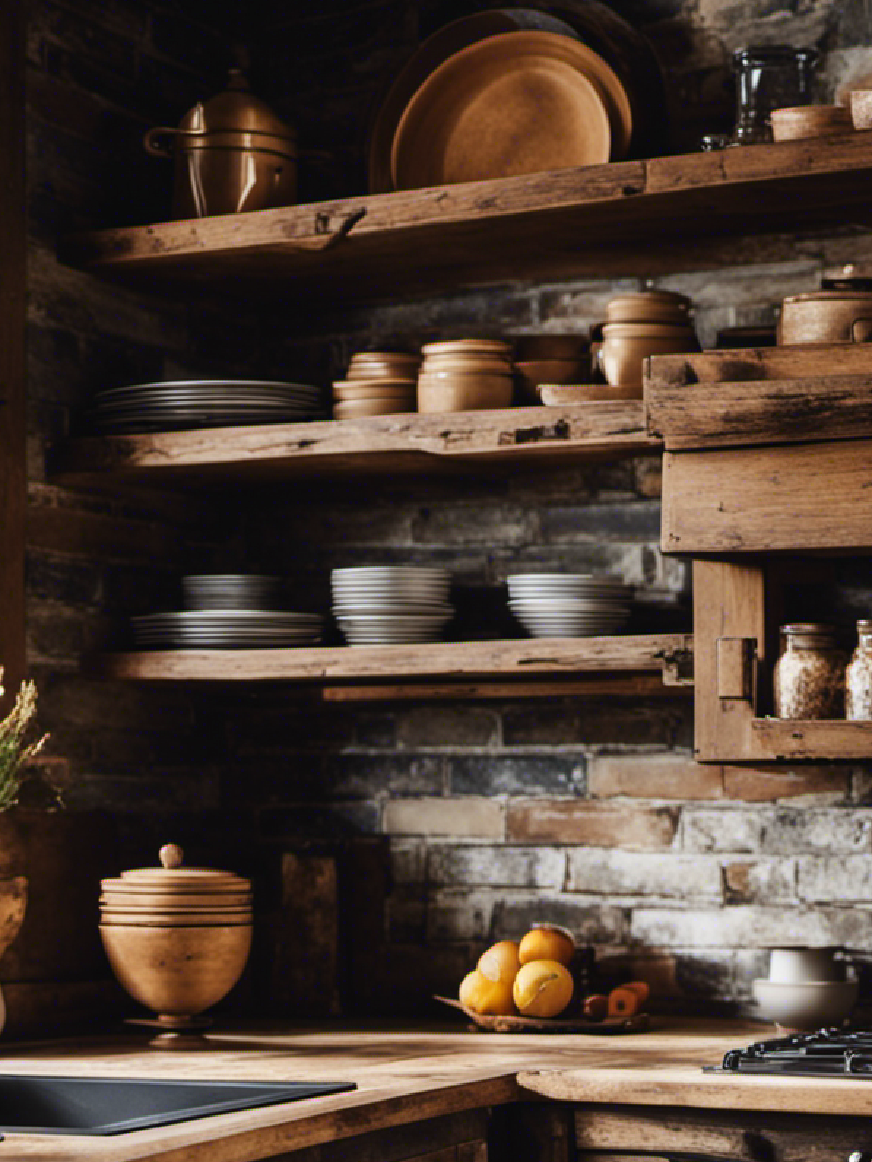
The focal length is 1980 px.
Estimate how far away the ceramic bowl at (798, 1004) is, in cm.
326.0
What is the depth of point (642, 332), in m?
3.35
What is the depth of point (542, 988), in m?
3.34
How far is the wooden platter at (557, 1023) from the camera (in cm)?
335.0
